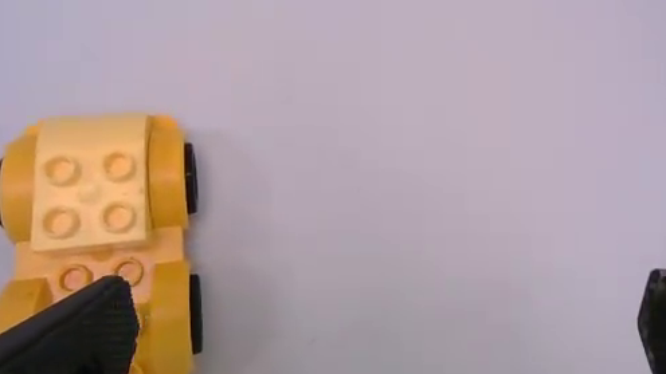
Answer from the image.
The distance from the camera to the pale yellow block at (90, 192) is 6.4 in.
The off-center distance of the pale yellow block at (90, 192) from the gripper centerline is 3.6 in left.
